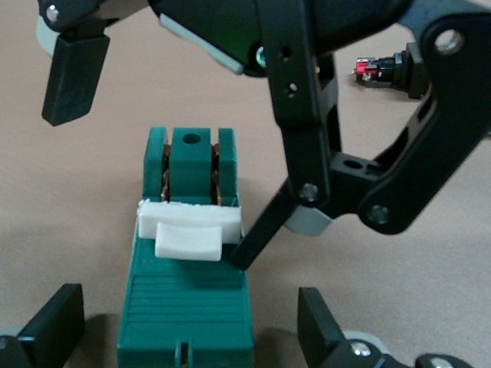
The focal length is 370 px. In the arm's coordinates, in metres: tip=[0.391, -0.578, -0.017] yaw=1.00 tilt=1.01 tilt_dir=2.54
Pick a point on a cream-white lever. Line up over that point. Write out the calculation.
Cream-white lever: at (189, 230)
Spot straight below the gripper: (190, 308)
Gap right in the picture ≈ 0.001 m
Gap up in the picture ≈ -0.003 m
Picture right, in the arm's axes = (cos(yaw), sin(yaw)) = (cos(1.00), sin(1.00)) = (0.540, 0.841)
Picture up, in the arm's axes = (-sin(yaw), cos(yaw)) = (-0.841, 0.540)
Move = gap right · picture right + gap up · picture up = 0.001 · (0.540, 0.841) + (-0.003) · (-0.841, 0.540) = (0.003, -0.001) m
Target = tip + move = (0.391, -0.578) + (0.003, -0.001) = (0.394, -0.579) m
Distance to move = √(0.003² + (-0.001)²) = 0.003 m
Lined up before the move (within 0.02 m)? 0.003 < 0.02, so yes
